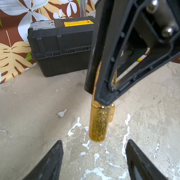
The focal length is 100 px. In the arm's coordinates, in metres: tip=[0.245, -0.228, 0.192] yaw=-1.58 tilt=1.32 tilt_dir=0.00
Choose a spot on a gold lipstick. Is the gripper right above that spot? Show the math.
Gold lipstick: pixel (98, 124)
Going straight down, the gripper lands at: (96, 145)
Gap right in the picture ≈ 0.003 m
Gap up in the picture ≈ 0.009 m
Picture right, in the arm's axes = (cos(yaw), sin(yaw)) = (cos(-1.58), sin(-1.58)) = (-0.009, -1.000)
Picture up, in the arm's axes = (-sin(yaw), cos(yaw)) = (1.000, -0.009)
Move = gap right * picture right + gap up * picture up = 0.003 * (-0.009, -1.000) + 0.009 * (1.000, -0.009) = (0.009, -0.003) m
Goal = tip + move = (0.245, -0.228) + (0.009, -0.003) = (0.254, -0.231) m
Length of the move = sqrt(0.009^2 + (-0.003)^2) = 0.009 m
Lined up (within 0.02 m)? 0.009 < 0.02, so yes
